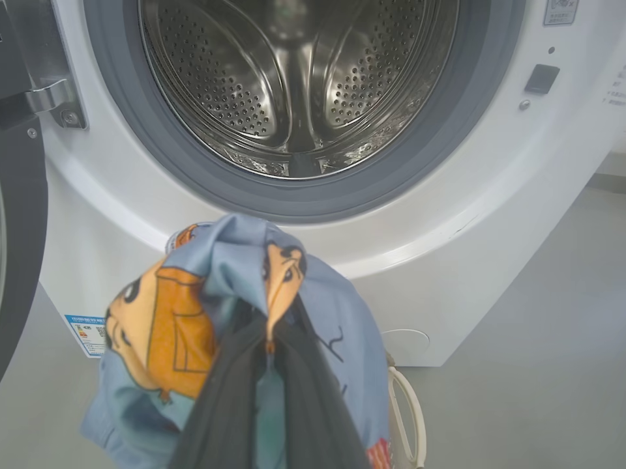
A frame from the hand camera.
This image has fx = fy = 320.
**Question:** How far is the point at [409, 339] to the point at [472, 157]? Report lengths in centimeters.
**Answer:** around 27.4 centimeters

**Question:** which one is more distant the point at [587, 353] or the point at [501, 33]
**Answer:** the point at [587, 353]

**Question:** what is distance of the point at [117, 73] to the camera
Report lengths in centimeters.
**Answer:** around 22.1 centimeters

